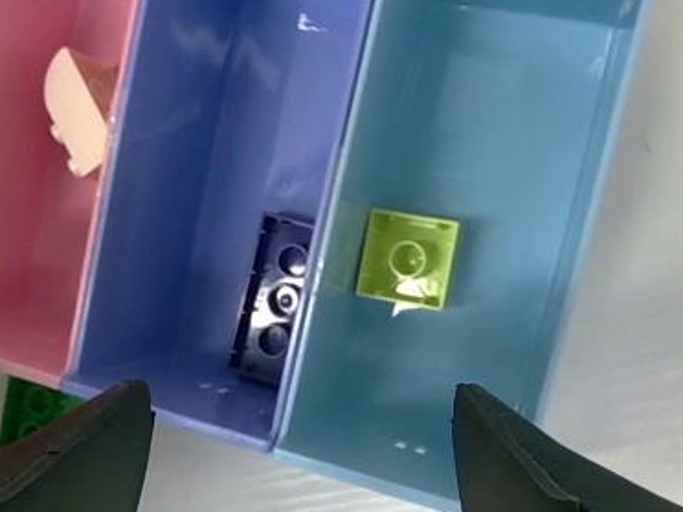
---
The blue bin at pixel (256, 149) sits 29.4 cm from the camera.
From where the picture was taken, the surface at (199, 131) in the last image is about 28.3 cm away.
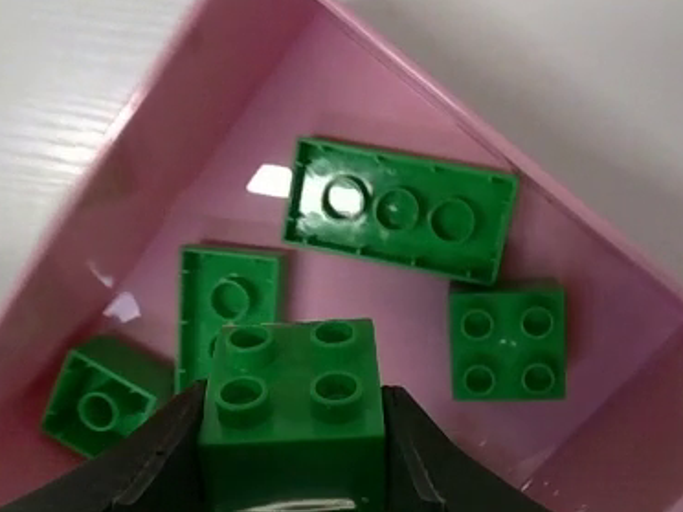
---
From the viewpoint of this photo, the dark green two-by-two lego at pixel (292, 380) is 13.0 cm away.
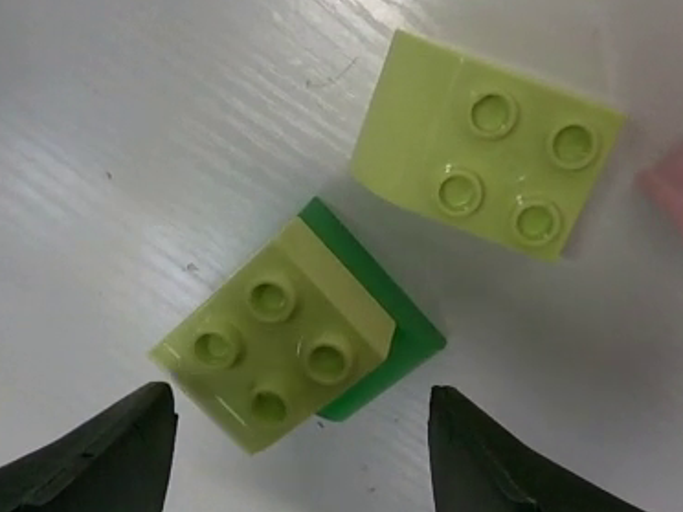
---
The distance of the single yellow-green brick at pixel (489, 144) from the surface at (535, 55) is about 2.6 cm.
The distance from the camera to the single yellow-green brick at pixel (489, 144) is 14.0 cm.
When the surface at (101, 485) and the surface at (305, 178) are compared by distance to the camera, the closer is the surface at (101, 485).
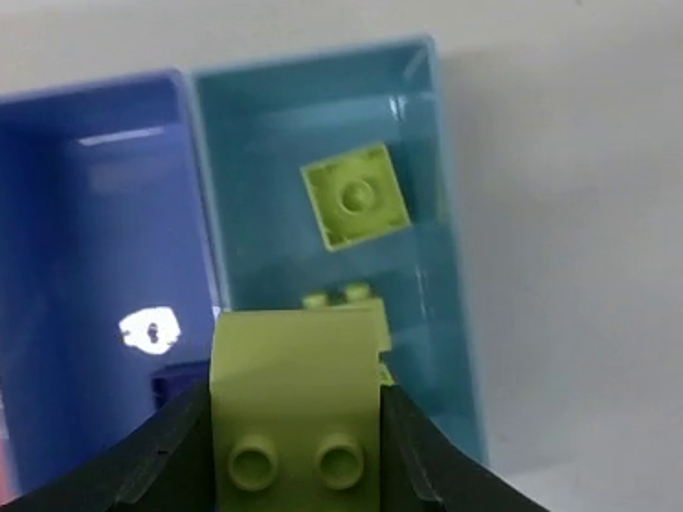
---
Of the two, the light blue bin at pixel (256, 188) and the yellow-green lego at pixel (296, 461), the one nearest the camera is the yellow-green lego.
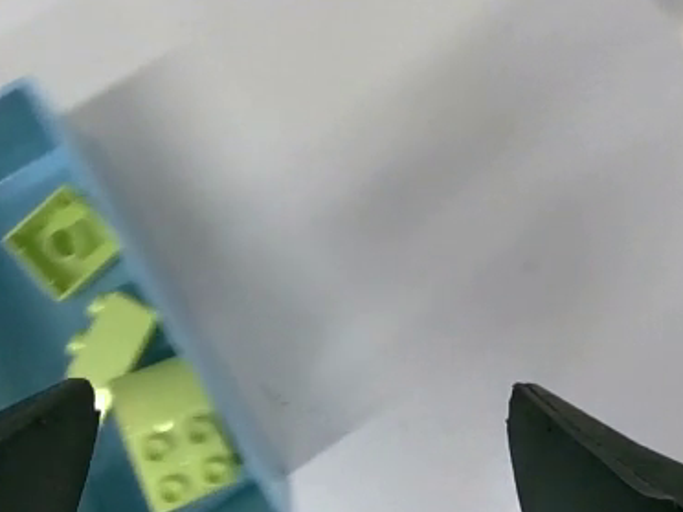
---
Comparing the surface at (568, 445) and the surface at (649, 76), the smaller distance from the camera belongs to the surface at (568, 445).
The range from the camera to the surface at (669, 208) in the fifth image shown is 31.4 cm.
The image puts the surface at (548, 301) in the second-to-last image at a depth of 29.6 cm.
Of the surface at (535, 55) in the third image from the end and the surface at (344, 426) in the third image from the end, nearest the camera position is the surface at (535, 55) in the third image from the end.
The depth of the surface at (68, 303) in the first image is 31.1 cm.
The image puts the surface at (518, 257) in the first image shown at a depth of 26.8 cm.
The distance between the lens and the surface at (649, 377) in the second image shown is 20.7 cm.
